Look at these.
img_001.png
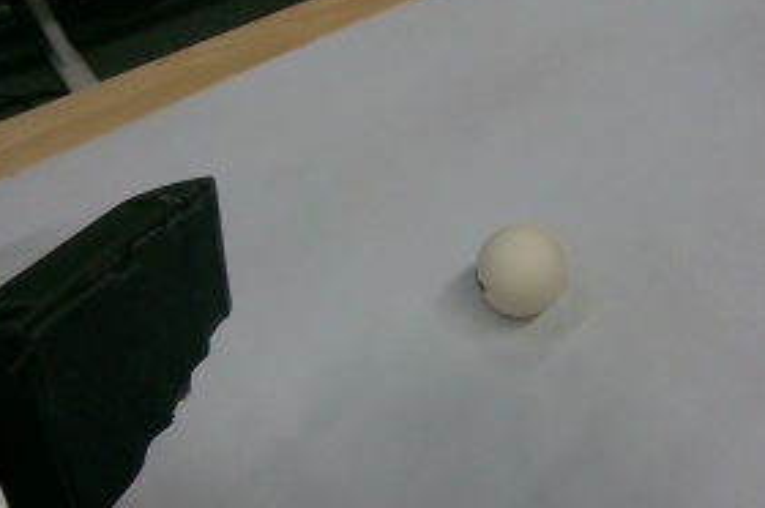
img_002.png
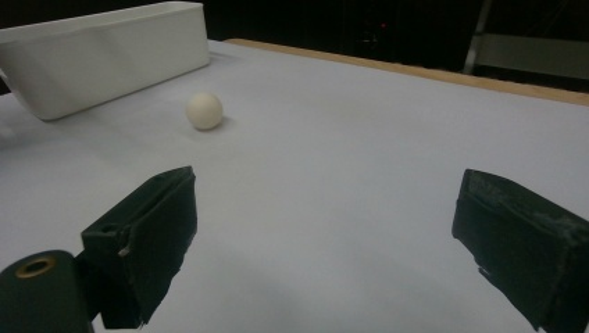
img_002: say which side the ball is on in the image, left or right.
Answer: Left
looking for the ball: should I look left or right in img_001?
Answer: Right
